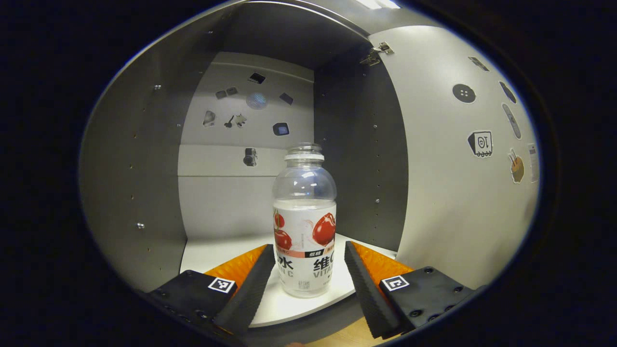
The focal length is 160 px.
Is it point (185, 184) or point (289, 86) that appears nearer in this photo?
point (185, 184)

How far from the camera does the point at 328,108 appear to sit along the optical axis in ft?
1.25

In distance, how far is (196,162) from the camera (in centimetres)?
25.3

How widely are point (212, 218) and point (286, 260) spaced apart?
0.749 feet

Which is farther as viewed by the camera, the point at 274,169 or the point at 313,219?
the point at 274,169

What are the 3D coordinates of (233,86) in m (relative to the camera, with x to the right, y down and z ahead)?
(-0.188, -0.259, 0.298)

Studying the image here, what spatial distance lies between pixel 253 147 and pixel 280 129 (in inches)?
3.75

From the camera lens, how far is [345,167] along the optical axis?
0.34 metres

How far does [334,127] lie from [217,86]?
0.33 meters

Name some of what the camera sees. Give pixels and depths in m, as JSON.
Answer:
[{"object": "white shelf", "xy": [221, 251], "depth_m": 0.237}, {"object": "single bottle", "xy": [304, 217], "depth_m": 0.124}]

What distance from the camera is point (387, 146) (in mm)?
250

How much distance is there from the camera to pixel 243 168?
1.012ft

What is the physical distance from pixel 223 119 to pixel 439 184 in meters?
0.43

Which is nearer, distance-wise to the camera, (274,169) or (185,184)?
(185,184)

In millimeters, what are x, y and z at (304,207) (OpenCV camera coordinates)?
(-2, 30, 126)

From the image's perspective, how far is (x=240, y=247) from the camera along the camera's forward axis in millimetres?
267

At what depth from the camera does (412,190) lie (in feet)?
0.65

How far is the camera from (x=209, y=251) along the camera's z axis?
0.23 meters
